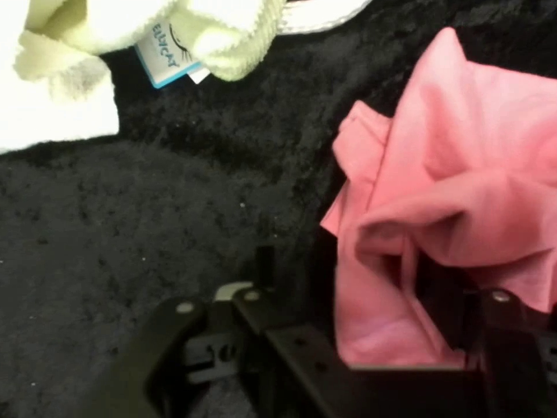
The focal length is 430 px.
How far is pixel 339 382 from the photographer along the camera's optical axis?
0.08 meters

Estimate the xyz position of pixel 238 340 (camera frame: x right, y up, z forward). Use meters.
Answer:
(-0.011, -0.036, 0.115)

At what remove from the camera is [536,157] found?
16.7cm

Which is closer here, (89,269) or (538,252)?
(538,252)

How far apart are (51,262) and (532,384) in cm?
20.0

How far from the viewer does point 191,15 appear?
156 mm

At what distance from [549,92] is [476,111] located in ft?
0.12

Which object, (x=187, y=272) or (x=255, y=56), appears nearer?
(x=255, y=56)

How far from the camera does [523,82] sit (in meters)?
0.18

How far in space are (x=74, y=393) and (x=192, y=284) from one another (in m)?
0.08

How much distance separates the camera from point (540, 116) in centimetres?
17.1

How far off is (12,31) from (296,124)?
4.61 inches

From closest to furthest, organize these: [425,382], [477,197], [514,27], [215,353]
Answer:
[425,382] → [215,353] → [477,197] → [514,27]

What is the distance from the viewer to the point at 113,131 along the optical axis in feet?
0.62

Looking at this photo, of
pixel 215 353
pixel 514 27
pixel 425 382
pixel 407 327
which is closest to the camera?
pixel 425 382

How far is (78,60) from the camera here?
16.3 cm

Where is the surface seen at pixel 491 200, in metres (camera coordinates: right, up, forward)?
(0.070, 0.003, 0.142)

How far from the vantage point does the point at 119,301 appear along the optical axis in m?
0.20

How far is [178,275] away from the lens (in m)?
0.20

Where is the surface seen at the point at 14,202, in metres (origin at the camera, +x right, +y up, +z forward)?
(-0.128, 0.003, 0.204)

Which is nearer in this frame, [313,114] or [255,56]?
[255,56]

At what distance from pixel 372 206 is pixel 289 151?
0.05 meters

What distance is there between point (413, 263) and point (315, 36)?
0.12 metres
